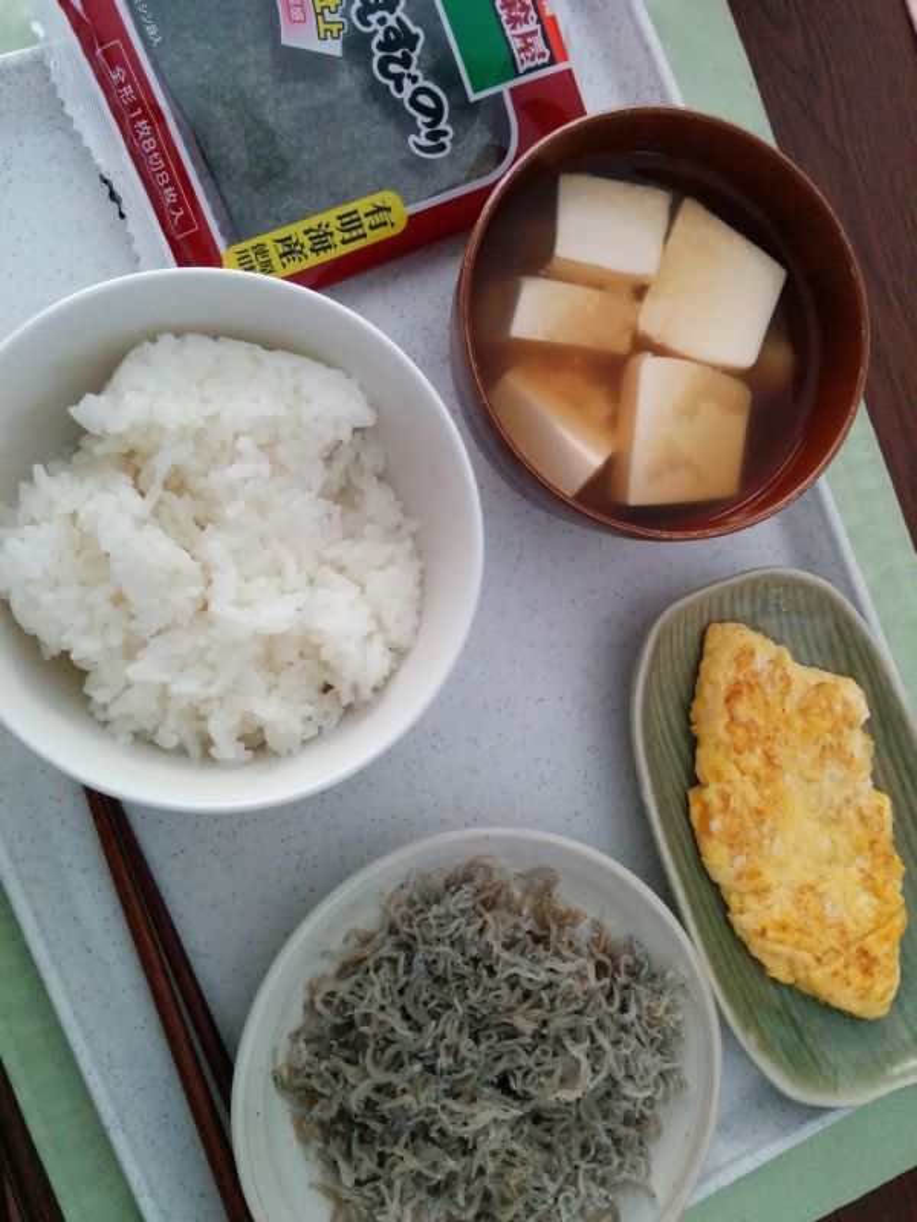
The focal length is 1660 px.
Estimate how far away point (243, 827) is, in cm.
45.3
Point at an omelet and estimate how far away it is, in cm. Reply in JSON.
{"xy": [795, 819], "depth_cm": 47.4}
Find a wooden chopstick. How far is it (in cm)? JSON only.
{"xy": [173, 953], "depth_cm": 43.6}
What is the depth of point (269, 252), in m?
0.446
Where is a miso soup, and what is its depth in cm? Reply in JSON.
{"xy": [644, 339], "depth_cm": 45.6}
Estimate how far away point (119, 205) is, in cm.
44.1
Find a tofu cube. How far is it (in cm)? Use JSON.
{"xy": [711, 292], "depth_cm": 45.7}
